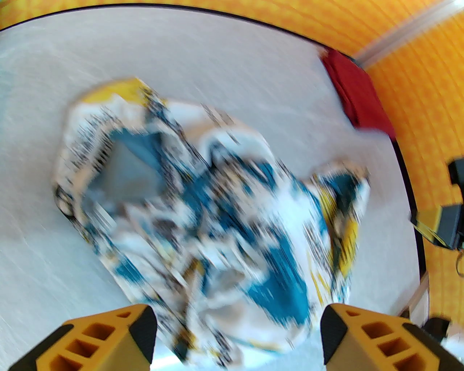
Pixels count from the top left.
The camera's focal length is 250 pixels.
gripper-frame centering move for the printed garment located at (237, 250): right by 0.6 in / down by 2.4 in
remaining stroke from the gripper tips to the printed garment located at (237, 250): 4.2 in
